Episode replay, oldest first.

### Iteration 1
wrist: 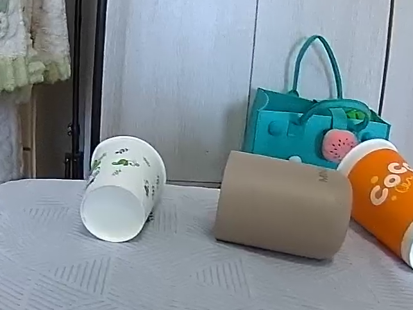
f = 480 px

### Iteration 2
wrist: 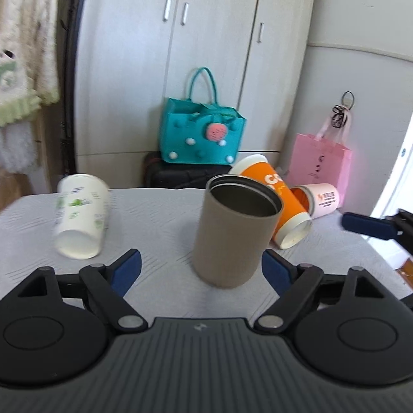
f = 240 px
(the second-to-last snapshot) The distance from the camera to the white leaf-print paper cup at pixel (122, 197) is 15 inches.
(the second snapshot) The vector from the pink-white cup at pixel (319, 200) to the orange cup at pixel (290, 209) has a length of 4 inches.
